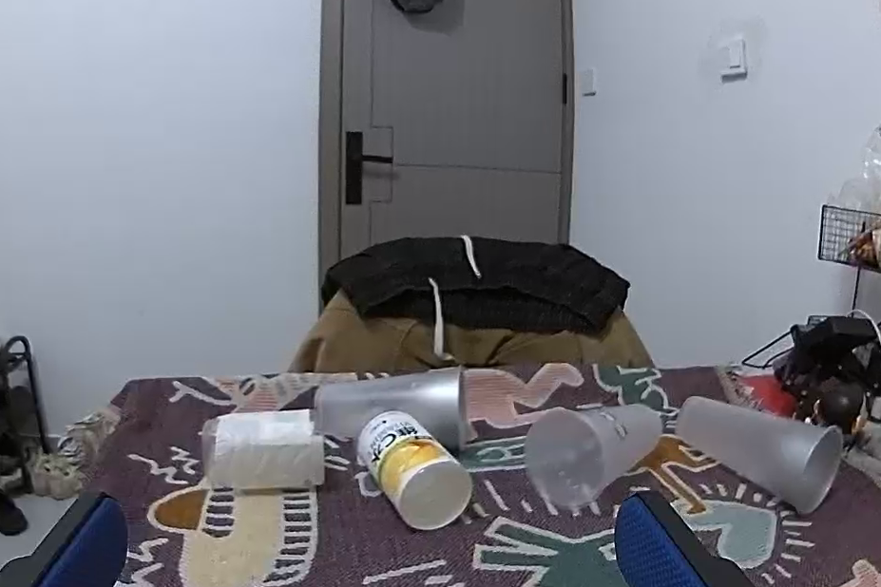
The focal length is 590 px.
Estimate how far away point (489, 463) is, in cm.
55.7
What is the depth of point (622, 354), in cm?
84.6
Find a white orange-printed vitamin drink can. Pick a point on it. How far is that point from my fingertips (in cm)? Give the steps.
Where the fingertips would meet: pixel (365, 474), depth ~ 13.1 cm
White orange-printed vitamin drink can: pixel (407, 462), depth ~ 44.7 cm
Forward = object depth - fingertip depth = 44.7 - 13.1 = 31.6 cm
Right of the fingertips ~ 3.2 cm
Down from the fingertips ~ 7.4 cm
Distance = sqrt(forward**2 + right**2 + down**2) = sqrt(31.6**2 + 3.2**2 + 7.4**2) = 32.6 cm
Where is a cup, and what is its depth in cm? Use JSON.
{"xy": [787, 458], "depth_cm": 42.1}
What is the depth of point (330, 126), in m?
1.792
